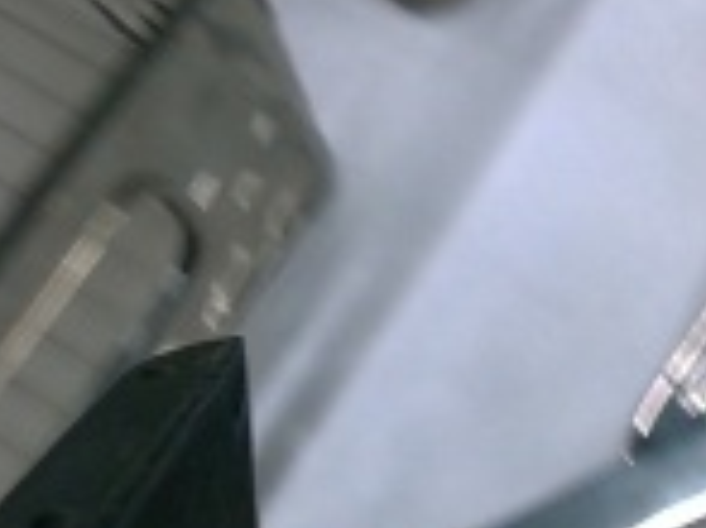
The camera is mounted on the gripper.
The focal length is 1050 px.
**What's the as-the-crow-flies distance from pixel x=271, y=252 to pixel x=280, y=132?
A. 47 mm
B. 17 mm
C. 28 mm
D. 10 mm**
C.

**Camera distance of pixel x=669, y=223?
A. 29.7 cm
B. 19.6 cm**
B.

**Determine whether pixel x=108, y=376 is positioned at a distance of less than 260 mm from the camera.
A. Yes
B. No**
A.

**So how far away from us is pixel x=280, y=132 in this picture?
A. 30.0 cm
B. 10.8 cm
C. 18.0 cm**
C.

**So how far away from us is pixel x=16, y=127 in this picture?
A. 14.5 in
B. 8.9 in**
B.

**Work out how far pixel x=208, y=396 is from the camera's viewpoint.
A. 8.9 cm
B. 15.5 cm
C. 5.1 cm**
A.

